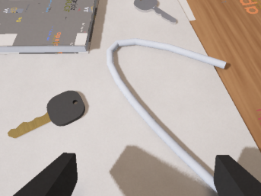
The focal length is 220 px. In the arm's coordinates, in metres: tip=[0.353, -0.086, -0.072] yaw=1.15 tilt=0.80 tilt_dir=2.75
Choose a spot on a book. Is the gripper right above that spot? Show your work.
Book: at (16, 3)
Where the gripper would land, going straight down: (146, 176)
Offset right in the picture ≈ -0.133 m
Offset up in the picture ≈ 0.162 m
Picture right, in the arm's axes = (cos(yaw), sin(yaw)) = (cos(1.15), sin(1.15)) = (0.408, 0.913)
Picture up, in the arm's axes = (-sin(yaw), cos(yaw)) = (-0.913, 0.408)
Move = offset right × picture right + offset up × picture up = -0.133 × (0.408, 0.913) + 0.162 × (-0.913, 0.408) = (-0.202, -0.055) m
Goal = tip + move = (0.353, -0.086) + (-0.202, -0.055) = (0.151, -0.141) m
Distance to move = √((-0.202)² + (-0.055)²) = 0.209 m
Lined up (within 0.02 m)? 0.209 ≥ 0.02, so no
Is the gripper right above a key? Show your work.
Key: at (55, 113)
Where the gripper would land, going straight down: (146, 176)
Offset right in the picture ≈ -0.068 m
Offset up in the picture ≈ 0.043 m
Picture right, in the arm's axes = (cos(yaw), sin(yaw)) = (cos(1.15), sin(1.15)) = (0.408, 0.913)
Picture up, in the arm's axes = (-sin(yaw), cos(yaw)) = (-0.913, 0.408)
Move = offset right × picture right + offset up × picture up = -0.068 × (0.408, 0.913) + 0.043 × (-0.913, 0.408) = (-0.067, -0.045) m
Goal = tip + move = (0.353, -0.086) + (-0.067, -0.045) = (0.286, -0.131) m
Distance to move = √((-0.067)² + (-0.045)²) = 0.081 m
Lined up (within 0.02 m)? 0.081 ≥ 0.02, so no
